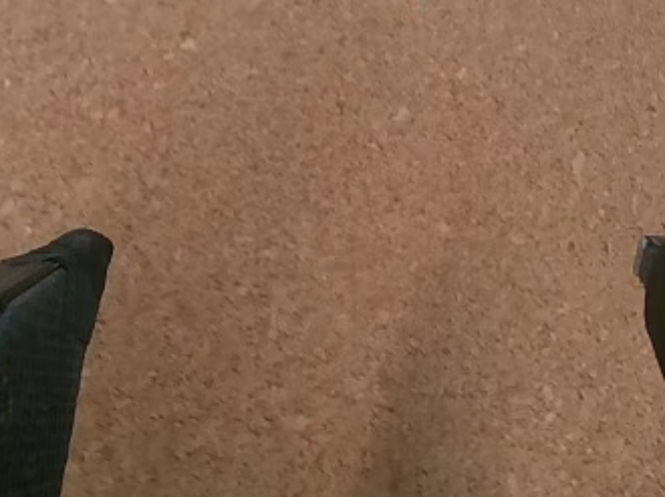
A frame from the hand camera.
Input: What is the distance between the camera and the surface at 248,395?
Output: 166 millimetres.
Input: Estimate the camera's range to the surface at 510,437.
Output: 172 millimetres.
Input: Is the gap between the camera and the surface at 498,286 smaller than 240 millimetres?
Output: Yes.
